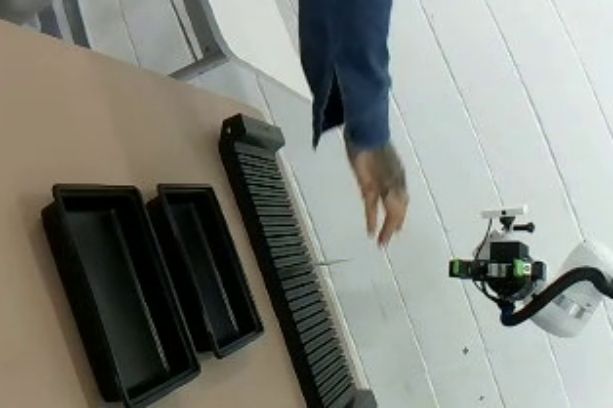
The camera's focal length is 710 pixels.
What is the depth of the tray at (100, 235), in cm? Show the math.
True size: about 18.9 cm
Edge pixels: (83, 187), (156, 399)
Size in pixels = sqrt((156 - 83)^2 + (399 - 187)^2) = 224 px
Depth = focal length * true size / size in pixels = 710 * 18.9 / 224 = 59.9 cm
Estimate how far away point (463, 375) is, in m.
2.068
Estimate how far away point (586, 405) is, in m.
1.924
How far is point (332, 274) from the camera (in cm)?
220.2
